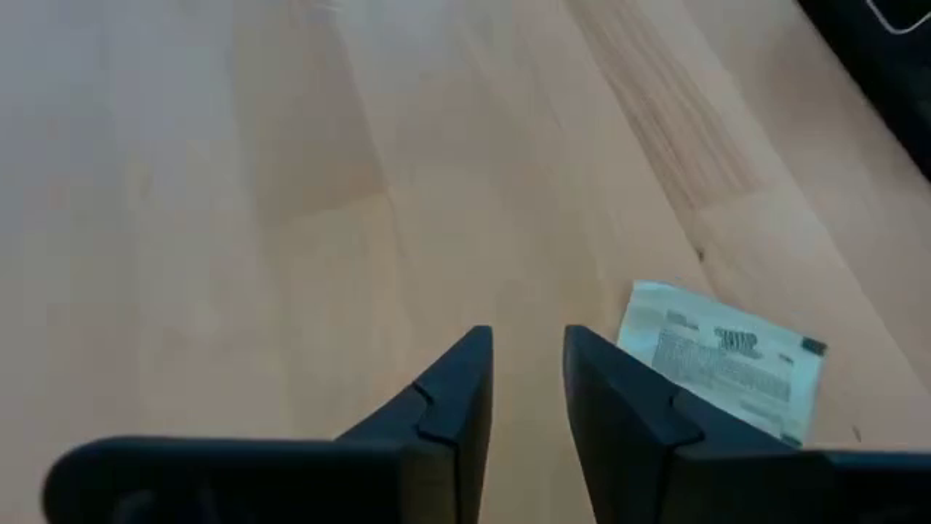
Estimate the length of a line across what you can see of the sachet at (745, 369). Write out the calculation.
Real size: about 6.3 cm
Endpoints: (622, 320), (817, 398)
Size in the image = sqrt((817 - 622)^2 + (398 - 320)^2) = 210 px
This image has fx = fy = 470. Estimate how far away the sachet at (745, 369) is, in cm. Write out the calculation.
Depth = focal length * real size / size in the image = 470 * 6.3 / 210 = 14.1 cm
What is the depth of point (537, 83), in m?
0.186
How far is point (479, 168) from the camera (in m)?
0.174
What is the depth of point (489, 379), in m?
0.091
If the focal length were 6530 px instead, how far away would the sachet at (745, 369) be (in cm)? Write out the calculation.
Depth = focal length * real size / size in the image = 6530 * 6.3 / 210 = 195.9 cm
